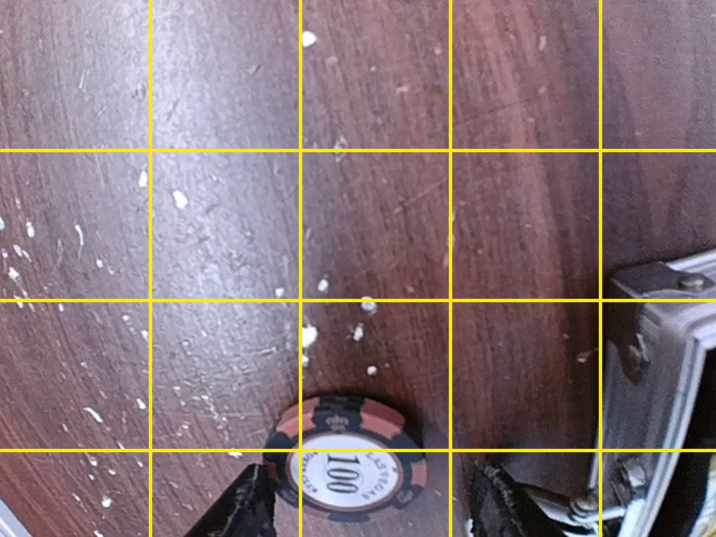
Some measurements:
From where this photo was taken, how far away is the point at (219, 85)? 7.5 centimeters.
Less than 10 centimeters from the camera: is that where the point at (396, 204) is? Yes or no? Yes.
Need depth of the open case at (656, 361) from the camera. 6.4 centimeters.
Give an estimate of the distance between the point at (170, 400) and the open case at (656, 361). 11.3 centimeters.
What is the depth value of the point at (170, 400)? 10.0 centimeters.
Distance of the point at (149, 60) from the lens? 7.3 centimeters.
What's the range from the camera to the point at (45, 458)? 11.6 centimeters.
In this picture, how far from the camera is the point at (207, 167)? 8.0 centimeters.
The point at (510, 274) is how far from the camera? 8.4 centimeters.
